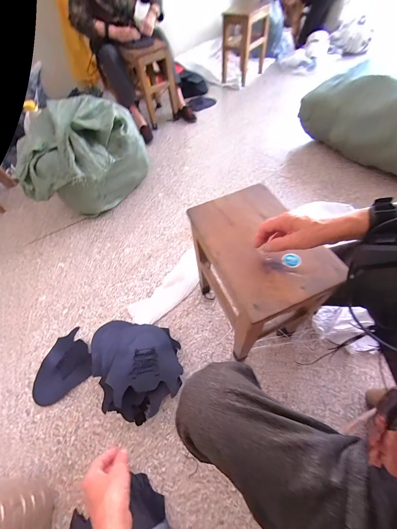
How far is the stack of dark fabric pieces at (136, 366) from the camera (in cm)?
73.4
